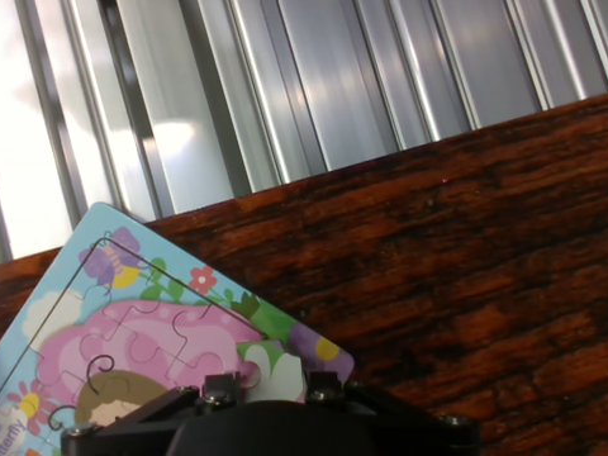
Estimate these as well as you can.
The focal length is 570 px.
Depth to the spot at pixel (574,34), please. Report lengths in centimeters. 30.5 cm
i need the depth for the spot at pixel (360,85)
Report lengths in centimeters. 29.4 cm
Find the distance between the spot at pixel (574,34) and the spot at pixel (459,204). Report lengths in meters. 0.110 m
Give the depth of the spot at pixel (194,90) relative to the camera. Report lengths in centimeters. 28.8 cm
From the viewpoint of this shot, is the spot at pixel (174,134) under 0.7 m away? yes
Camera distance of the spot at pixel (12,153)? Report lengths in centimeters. 27.9 cm
